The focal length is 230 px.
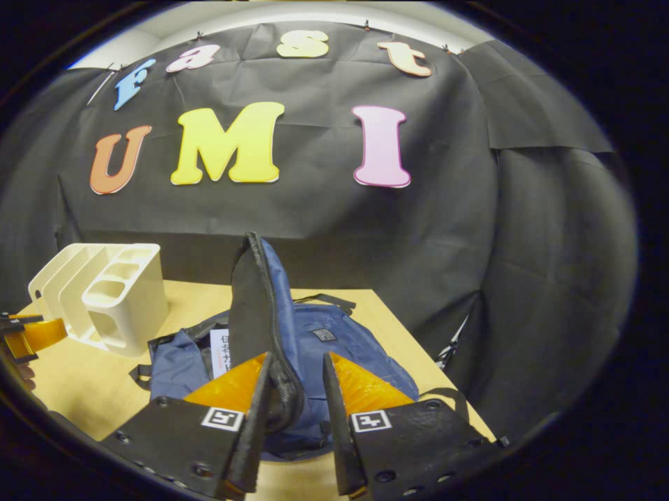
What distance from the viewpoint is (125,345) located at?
9.42 inches

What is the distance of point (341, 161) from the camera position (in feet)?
1.98

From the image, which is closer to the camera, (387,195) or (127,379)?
(127,379)

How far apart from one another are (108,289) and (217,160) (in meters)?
0.50

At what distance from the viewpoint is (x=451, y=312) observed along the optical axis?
75.0cm

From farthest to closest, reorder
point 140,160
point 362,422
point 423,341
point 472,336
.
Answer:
point 423,341 > point 472,336 > point 140,160 > point 362,422

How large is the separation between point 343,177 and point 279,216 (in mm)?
216

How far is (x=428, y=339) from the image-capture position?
78.7 cm

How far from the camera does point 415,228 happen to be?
0.68m

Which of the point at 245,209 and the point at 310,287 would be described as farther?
the point at 310,287

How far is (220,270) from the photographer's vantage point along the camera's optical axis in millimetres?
628

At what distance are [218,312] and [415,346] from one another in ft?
1.58

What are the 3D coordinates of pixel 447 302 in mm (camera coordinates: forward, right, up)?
(744, 420, -198)

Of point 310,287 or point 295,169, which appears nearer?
point 295,169

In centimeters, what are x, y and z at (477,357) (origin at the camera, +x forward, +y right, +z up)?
(63.1, 55.1, -41.4)

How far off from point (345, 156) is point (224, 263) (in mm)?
498

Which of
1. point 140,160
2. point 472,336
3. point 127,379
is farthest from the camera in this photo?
point 472,336

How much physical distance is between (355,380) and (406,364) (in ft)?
1.24

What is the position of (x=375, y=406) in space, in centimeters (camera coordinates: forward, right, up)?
(7.1, 2.0, -7.0)

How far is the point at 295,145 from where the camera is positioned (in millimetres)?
587

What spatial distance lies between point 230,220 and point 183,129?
0.41 m

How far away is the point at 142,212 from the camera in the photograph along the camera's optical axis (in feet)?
1.79

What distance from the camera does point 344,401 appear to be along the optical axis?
76 mm
